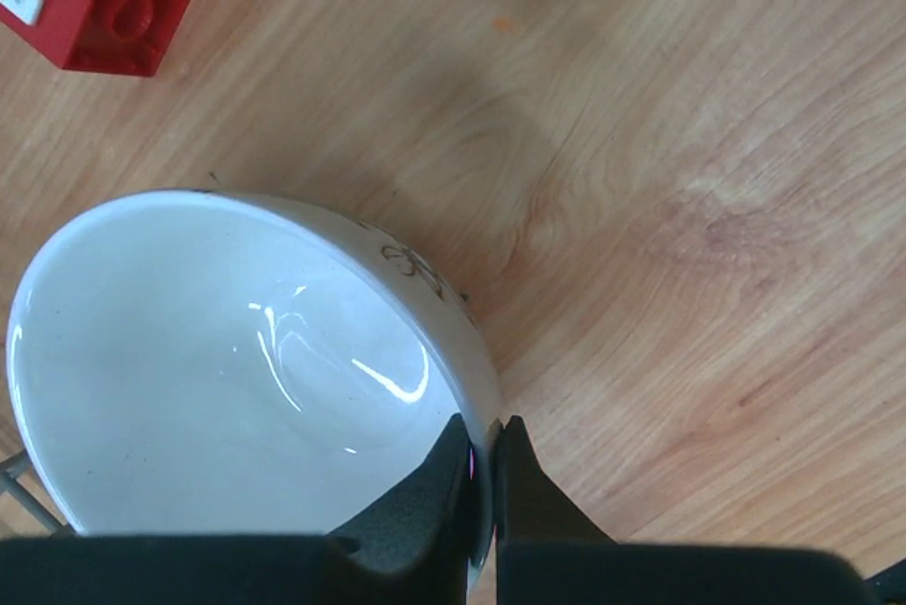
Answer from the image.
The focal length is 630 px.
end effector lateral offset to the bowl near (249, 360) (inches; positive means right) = -2.8
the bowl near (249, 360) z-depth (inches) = 7.2
